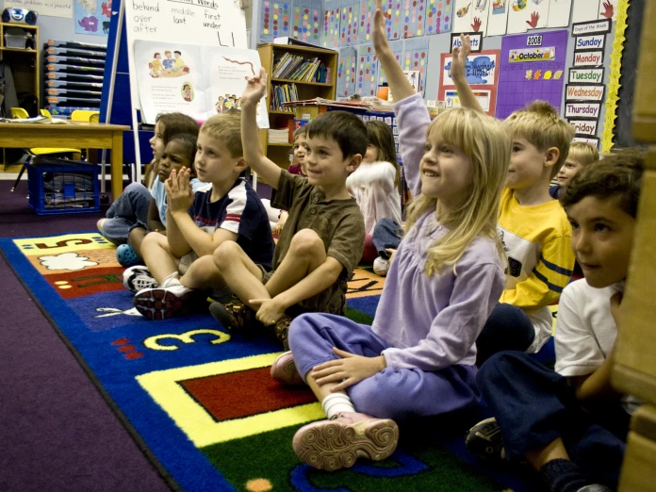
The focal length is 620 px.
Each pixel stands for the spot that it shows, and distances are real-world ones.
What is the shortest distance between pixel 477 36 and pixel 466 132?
3.92m

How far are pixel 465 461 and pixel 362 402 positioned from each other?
0.22 m

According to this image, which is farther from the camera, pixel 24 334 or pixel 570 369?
pixel 24 334

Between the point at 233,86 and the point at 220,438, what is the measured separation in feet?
10.7

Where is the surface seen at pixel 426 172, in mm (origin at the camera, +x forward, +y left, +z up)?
(1278, -201, 151)

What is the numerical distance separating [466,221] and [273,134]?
16.2 ft

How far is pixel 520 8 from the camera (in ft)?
14.6

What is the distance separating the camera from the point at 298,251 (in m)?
1.65

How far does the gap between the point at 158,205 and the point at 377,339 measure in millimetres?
1325

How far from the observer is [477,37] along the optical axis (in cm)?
479

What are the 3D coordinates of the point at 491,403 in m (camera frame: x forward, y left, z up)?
(1.08, -0.28, -0.27)

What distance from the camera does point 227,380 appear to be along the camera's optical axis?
1483 mm

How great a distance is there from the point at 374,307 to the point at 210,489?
1239 millimetres

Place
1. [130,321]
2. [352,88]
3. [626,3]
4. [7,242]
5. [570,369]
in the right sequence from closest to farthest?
[570,369], [130,321], [7,242], [626,3], [352,88]

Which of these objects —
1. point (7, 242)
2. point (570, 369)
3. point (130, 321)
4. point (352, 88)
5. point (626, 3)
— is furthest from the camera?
point (352, 88)

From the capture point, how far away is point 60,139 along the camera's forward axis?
357 centimetres

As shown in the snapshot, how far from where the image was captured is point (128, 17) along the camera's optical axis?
3.80m

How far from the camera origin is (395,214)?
294 cm

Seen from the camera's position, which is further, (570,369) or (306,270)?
(306,270)

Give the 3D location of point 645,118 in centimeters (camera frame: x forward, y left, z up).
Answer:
(37, -18, 7)

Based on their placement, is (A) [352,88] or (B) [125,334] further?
(A) [352,88]

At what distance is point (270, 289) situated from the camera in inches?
69.3

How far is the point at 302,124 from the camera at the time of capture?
4998 millimetres
